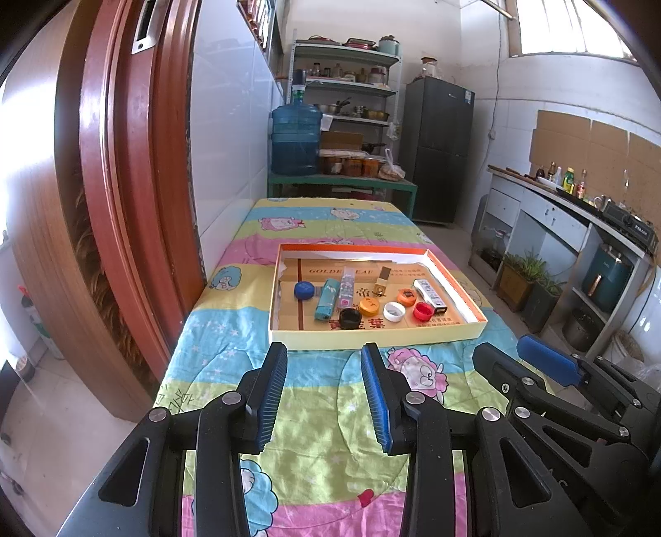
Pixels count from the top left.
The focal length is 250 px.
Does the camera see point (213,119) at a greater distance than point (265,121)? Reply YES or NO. NO
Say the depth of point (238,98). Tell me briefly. Looking through the camera, point (238,98) is about 48.2cm away.
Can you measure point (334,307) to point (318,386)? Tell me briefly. Taking depth into account, point (334,307) and point (318,386) are 13.3cm apart.
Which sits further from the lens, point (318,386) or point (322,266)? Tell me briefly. Comparing how far point (322,266) and point (318,386) are from the camera, the farther is point (322,266).
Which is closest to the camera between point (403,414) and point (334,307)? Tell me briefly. Checking point (403,414) against point (334,307), the one with less depth is point (403,414).
